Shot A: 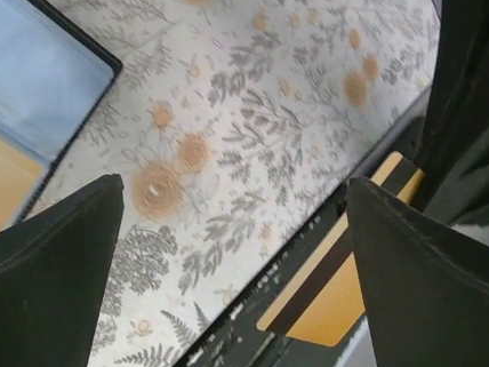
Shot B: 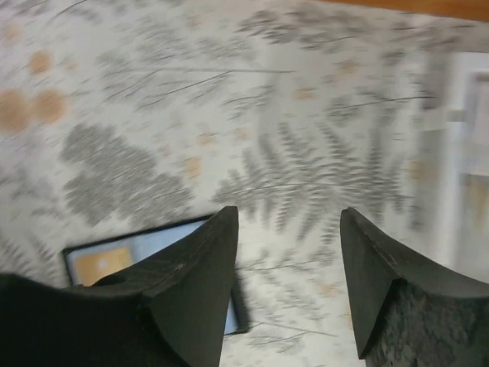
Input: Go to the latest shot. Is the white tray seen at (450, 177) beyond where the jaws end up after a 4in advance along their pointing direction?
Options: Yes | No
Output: No
